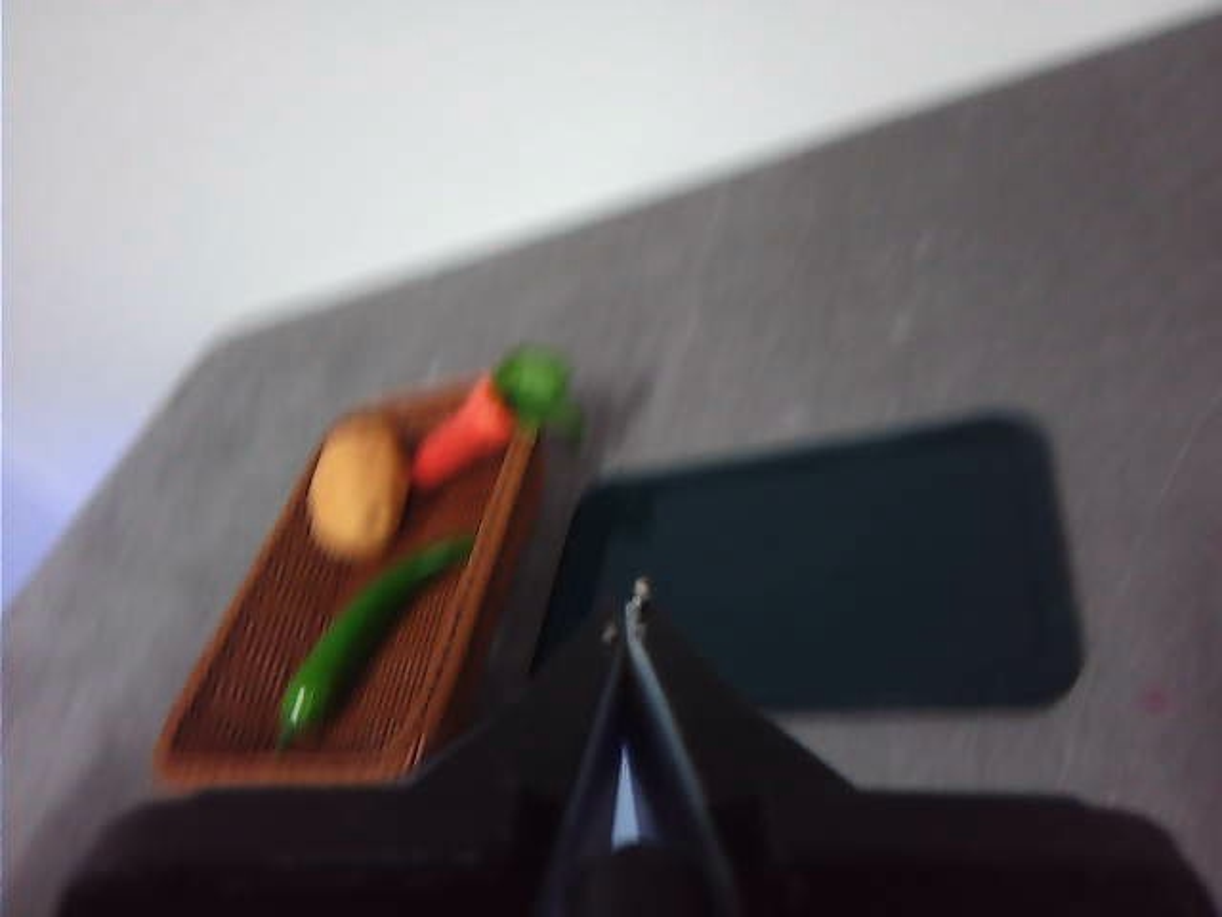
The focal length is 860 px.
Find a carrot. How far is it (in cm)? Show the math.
Pixel: (478, 430)
Endpoints: (443, 422), (480, 458)
Apparent size = √((480 − 443)² + (458 − 422)²) = 52 px
Physical size ≈ 3.5 cm
Depth = focal length × physical size ÷ apparent size = 860 × 3.5 ÷ 52 = 57.9 cm
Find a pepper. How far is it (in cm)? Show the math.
Pixel: (350, 640)
Endpoints: (342, 613), (378, 645)
Apparent size = √((378 − 342)² + (645 − 613)²) = 48 px
Physical size ≈ 3.0 cm
Depth = focal length × physical size ÷ apparent size = 860 × 3.0 ÷ 48 = 53.8 cm
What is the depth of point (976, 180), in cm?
58.4
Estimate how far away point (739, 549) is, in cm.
46.3
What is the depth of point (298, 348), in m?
0.922
